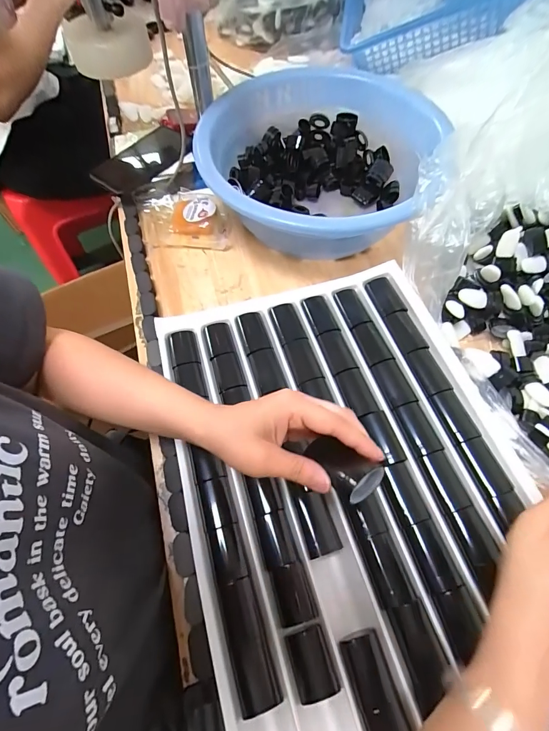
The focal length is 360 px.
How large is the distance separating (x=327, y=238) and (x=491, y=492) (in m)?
0.331

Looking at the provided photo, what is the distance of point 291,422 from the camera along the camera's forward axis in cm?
25.6

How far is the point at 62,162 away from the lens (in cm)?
101.0

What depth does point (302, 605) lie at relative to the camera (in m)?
0.314

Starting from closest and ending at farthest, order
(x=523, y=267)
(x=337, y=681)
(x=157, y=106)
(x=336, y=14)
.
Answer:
(x=337, y=681), (x=523, y=267), (x=157, y=106), (x=336, y=14)

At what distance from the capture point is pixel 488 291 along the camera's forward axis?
0.455 m

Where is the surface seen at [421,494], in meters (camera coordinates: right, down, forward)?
(0.146, 0.128, 0.353)

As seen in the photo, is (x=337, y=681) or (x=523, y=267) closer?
(x=337, y=681)

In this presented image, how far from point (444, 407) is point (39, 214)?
1020mm

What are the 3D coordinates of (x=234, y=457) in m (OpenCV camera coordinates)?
(-0.030, 0.069, 0.266)

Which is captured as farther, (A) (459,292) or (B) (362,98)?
(B) (362,98)

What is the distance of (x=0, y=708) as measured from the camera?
152mm

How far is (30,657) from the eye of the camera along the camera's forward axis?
6.82 inches

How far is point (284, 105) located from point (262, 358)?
0.457 meters

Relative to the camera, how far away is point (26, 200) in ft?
2.852

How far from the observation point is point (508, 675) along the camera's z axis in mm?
199

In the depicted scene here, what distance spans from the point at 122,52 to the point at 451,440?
2.042 ft

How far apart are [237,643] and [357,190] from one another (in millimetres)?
611

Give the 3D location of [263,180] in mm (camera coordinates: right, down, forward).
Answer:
(-17, -287, 550)

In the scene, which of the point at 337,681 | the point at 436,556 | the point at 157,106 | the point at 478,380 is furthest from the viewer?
the point at 157,106

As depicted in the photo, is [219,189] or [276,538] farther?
[219,189]

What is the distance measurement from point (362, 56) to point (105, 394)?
867 millimetres

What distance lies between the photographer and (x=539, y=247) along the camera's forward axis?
467 mm
